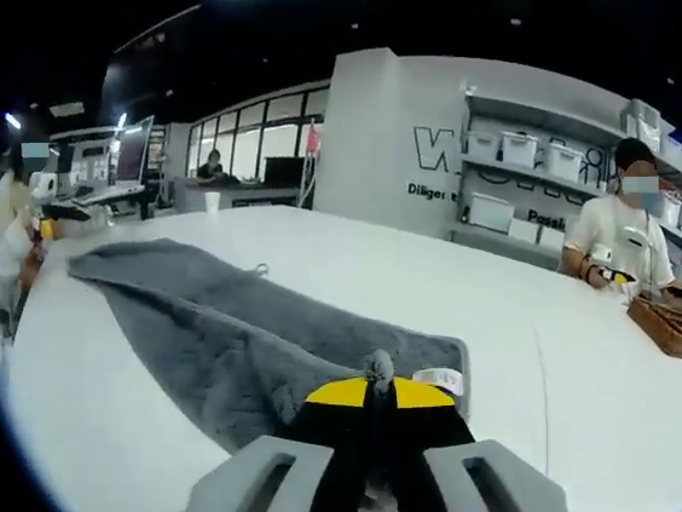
Prompt: From where the camera stands, is point [230, 161] or point [478, 130] closer?
Response: point [478, 130]

Prompt: What's the camera's distance to point [389, 270]? Give it in cm.
Response: 54

Prompt: How far into the scene is point [588, 236], counting from the camera? Give it in cm.
Response: 68

Prompt: How far back from the lens is point [255, 231]? Give it in cm.
Response: 75

